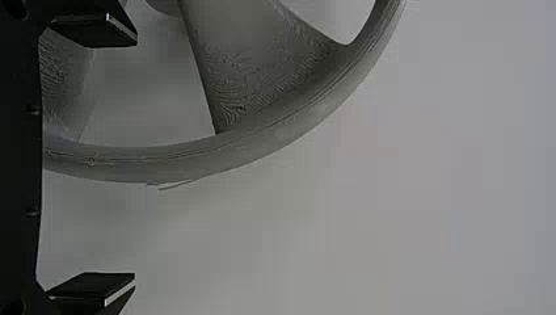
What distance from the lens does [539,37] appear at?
22.4 centimetres

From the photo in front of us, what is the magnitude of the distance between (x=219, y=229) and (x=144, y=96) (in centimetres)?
13.1

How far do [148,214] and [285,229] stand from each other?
0.372ft

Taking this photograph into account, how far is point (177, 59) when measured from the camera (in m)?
0.24

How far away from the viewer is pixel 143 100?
0.24 m

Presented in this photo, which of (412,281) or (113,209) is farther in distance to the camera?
(113,209)

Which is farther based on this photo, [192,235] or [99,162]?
[192,235]

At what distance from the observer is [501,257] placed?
210 mm

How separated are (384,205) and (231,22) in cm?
16.8

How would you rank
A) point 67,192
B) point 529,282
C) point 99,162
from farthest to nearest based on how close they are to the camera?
point 67,192 > point 529,282 > point 99,162

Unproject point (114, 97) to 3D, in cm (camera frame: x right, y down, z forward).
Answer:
(-14.4, -5.5, 24.6)

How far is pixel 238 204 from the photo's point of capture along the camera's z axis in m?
0.23

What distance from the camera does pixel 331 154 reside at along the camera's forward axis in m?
0.23

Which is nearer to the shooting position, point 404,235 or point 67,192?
point 404,235

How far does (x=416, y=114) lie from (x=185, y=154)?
188 millimetres

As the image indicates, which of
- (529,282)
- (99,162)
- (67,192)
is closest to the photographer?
(99,162)

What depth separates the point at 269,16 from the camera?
153 mm

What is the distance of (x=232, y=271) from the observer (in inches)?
8.80

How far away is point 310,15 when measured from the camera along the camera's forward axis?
239mm

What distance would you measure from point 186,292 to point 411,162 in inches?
8.09

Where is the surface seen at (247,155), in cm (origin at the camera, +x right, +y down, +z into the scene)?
(-1.3, -0.2, 11.6)

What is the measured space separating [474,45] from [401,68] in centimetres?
6.1

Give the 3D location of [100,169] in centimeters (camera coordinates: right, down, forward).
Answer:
(-7.3, 0.4, 11.4)
